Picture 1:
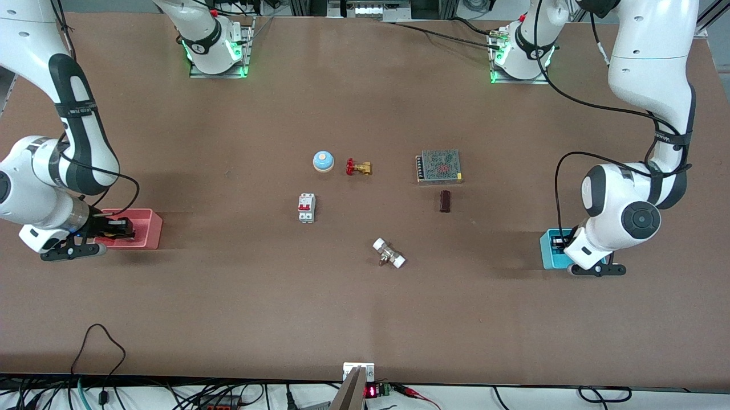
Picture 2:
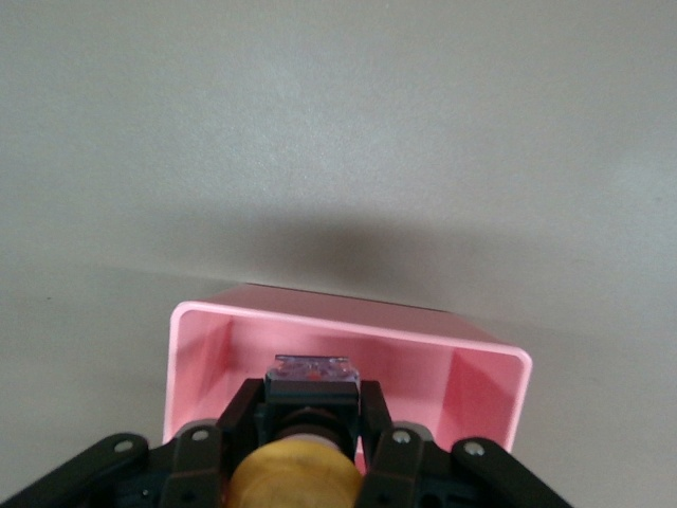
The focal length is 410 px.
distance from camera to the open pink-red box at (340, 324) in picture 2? 165 mm
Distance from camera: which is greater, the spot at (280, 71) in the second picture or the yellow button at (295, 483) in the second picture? the spot at (280, 71) in the second picture
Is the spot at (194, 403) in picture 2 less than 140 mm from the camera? no
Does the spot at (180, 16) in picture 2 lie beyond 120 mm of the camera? yes
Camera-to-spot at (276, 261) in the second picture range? 227 mm
